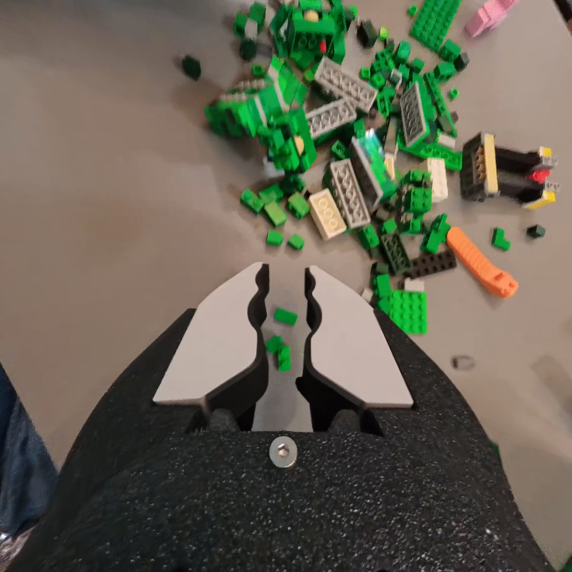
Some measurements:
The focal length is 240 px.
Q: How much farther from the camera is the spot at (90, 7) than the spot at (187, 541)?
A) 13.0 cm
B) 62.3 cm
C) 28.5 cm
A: A
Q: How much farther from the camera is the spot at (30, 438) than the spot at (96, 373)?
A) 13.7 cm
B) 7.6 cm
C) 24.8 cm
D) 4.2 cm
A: B
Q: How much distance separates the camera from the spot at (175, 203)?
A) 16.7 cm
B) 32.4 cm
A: A
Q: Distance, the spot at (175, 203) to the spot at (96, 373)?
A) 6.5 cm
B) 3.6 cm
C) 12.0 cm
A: C
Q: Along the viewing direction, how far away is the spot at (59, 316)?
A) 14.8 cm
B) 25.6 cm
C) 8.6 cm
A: A
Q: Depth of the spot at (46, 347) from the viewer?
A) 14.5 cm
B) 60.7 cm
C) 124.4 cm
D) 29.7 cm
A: A
